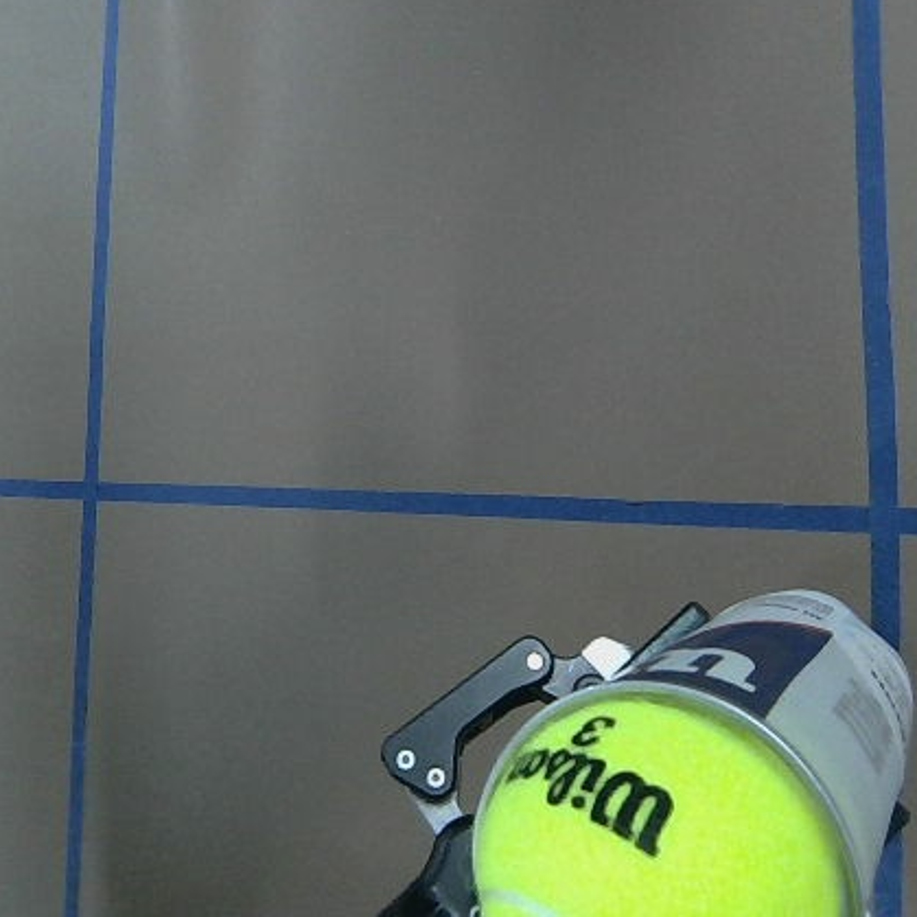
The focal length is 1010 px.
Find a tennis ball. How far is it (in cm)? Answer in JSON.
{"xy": [635, 806], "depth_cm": 17.0}
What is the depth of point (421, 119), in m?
0.482
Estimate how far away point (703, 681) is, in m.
0.207
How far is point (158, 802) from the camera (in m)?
0.520
